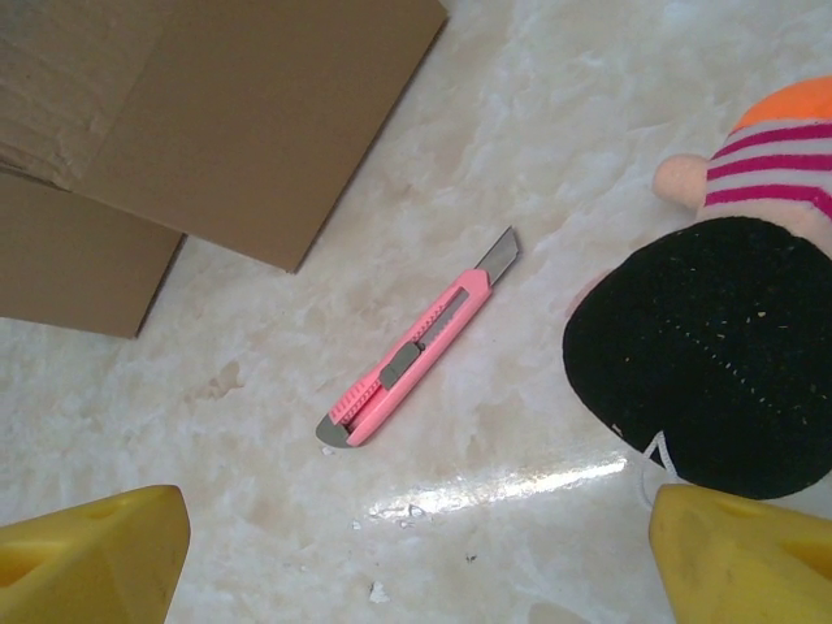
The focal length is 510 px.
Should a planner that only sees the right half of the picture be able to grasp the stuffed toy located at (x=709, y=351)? yes
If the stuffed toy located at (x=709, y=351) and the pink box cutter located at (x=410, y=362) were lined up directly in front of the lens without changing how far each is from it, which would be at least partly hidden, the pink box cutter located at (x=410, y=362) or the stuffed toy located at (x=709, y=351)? the pink box cutter
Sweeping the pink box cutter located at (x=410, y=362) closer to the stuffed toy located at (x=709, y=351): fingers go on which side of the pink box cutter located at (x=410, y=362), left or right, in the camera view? left
